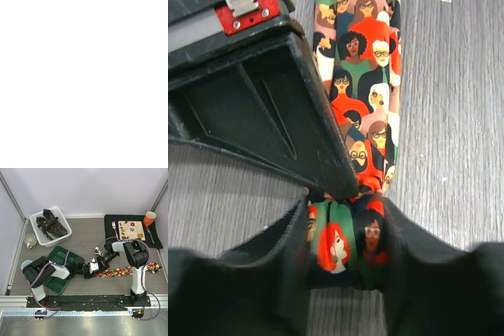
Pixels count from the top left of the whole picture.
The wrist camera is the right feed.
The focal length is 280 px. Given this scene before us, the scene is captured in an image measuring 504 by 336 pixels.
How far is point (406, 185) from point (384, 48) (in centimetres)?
7.6

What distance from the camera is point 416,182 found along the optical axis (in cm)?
15.3

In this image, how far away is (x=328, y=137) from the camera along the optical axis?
0.398 ft

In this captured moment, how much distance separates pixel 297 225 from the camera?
0.102 meters

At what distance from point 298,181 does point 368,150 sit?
1.51 inches

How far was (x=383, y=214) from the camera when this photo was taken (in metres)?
0.118

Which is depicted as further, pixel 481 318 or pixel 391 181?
pixel 391 181

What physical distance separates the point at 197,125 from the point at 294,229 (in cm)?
6.3

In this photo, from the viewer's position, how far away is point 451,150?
0.512 feet

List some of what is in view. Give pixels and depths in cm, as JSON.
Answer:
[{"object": "small roll", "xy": [346, 245], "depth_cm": 11.7}]

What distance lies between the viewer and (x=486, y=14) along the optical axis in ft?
0.574

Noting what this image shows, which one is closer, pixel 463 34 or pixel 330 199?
pixel 330 199

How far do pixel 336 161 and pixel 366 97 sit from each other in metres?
0.041

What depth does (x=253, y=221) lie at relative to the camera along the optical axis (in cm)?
15.5

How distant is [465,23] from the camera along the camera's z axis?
6.87 inches

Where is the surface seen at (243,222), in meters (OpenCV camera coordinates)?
(-0.051, 0.030, 0.155)

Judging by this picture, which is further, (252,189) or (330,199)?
(252,189)

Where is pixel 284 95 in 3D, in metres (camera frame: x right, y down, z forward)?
(-0.021, -0.029, 0.113)
